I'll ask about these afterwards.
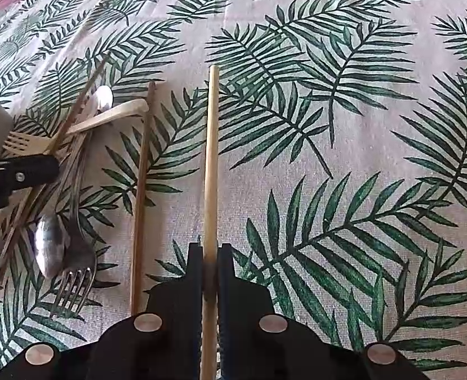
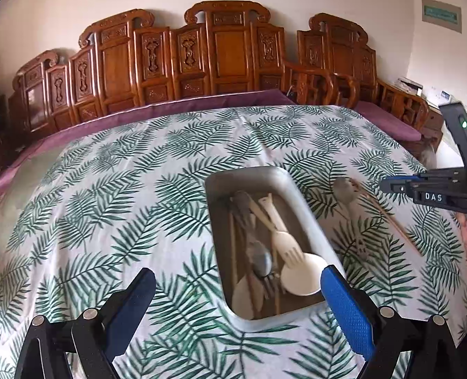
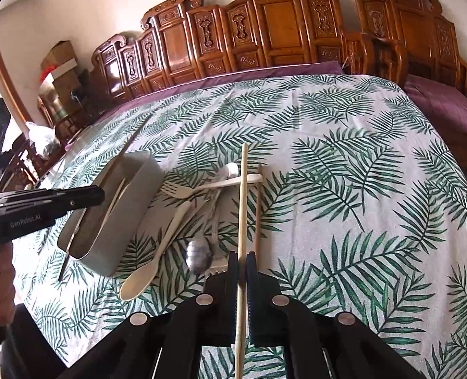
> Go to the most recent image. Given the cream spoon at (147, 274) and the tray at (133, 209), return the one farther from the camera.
The tray is more distant.
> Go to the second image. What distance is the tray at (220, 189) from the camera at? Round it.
Estimated at 0.32 m.
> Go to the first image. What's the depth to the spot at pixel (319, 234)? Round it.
About 0.18 m from the camera.
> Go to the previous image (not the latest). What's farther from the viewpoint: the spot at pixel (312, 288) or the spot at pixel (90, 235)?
the spot at pixel (90, 235)
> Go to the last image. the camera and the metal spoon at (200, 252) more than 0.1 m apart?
Yes
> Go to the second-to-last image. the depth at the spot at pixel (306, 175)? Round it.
Estimated at 0.39 m.
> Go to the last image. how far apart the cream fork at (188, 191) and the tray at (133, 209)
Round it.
Somewhere around 0.09 m.
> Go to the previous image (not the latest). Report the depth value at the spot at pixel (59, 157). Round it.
Roughly 0.51 m.
